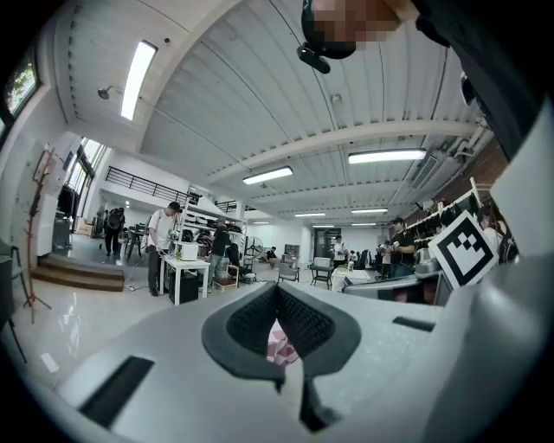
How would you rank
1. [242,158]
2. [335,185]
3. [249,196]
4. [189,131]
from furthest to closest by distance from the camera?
[249,196]
[335,185]
[242,158]
[189,131]

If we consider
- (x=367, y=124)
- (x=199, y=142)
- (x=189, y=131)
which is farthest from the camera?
(x=199, y=142)

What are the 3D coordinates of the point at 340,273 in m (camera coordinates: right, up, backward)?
(1.101, -0.934, -1.999)

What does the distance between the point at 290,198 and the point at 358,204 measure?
2816 mm

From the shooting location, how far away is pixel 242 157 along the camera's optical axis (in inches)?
99.19

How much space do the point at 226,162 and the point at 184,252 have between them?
2.05 meters

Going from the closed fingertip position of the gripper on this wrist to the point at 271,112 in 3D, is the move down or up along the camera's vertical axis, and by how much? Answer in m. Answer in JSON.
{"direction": "up", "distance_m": 1.516}

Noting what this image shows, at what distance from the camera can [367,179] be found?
2.88 metres

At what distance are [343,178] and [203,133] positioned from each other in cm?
321.2

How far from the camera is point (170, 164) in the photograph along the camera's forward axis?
246.0 cm

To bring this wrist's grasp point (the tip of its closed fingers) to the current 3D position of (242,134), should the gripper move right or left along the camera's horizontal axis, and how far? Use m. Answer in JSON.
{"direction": "left", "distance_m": 0.560}

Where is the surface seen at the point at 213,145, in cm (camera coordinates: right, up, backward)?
(-119.1, 140.2, -214.5)

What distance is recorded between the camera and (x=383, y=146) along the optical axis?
5.729ft

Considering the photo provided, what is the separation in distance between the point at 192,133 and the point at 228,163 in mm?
1058

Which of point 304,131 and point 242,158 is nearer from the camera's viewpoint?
point 304,131

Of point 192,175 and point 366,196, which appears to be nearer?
point 192,175

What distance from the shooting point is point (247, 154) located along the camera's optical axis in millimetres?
2436

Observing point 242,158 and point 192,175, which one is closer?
point 242,158

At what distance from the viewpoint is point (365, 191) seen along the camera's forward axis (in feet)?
10.49

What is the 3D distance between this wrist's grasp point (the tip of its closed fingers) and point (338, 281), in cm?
228.2

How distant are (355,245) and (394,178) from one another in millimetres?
3827

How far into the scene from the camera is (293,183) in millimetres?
3610

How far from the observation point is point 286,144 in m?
2.08

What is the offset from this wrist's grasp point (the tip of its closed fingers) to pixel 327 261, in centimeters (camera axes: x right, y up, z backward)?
(146.3, -116.1, -337.2)

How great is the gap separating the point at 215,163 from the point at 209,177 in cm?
64.7

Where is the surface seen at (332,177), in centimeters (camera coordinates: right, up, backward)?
(143.4, 105.5, -306.2)

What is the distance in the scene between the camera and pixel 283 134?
6.160 ft
